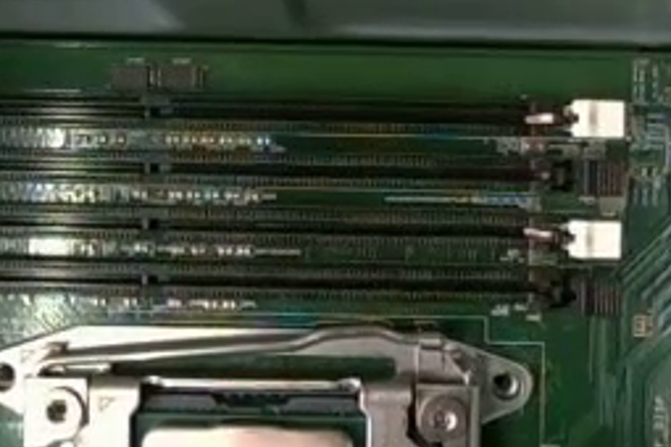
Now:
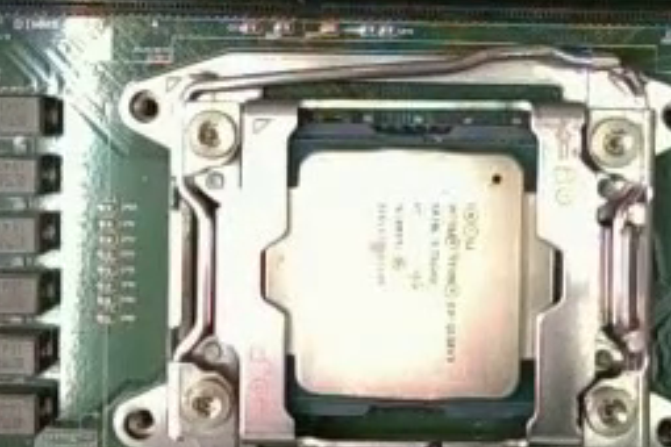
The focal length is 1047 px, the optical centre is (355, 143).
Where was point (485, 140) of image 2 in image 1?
[319, 414]
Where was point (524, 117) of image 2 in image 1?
[355, 393]
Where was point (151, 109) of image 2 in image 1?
[7, 377]
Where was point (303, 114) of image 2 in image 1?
[147, 389]
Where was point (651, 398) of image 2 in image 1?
out of view
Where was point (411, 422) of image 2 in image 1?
out of view
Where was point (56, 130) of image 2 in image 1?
out of view
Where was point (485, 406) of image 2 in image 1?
out of view
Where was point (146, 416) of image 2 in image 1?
out of view
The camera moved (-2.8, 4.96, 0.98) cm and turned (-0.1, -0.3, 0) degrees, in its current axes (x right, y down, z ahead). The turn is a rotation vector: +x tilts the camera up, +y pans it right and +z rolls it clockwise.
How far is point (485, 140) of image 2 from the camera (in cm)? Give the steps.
Same point in image 1: (319, 414)
Lens distortion: small
Without the rotation = (319, 414) rotated by (0.1, 0.3, 0) degrees = (325, 412)
Shift in y = 412 - 140 = 272 px
Pixels from centre = 412 - 143 = 269 px
Depth = (focal length * move down - pixels from centre * move ahead) / shift = (1047 * 4.96 - 269 * 0.98) / 272 = (5193.12 - 263.62) / 272 = 4929.5 / 272 = 18.1 cm
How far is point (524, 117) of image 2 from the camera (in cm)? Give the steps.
Same point in image 1: (355, 393)
Lens distortion: small
Without the rotation = (355, 393) rotated by (0.1, 0.3, 0) degrees = (360, 391)
Shift in y = 391 - 117 = 274 px
Pixels from centre = 391 - 143 = 248 px
Depth = (focal length * move down - pixels from centre * move ahead) / shift = (1047 * 4.96 - 248 * 0.98) / 274 = (5193.12 - 243.04) / 274 = 4950.08 / 274 = 18.1 cm
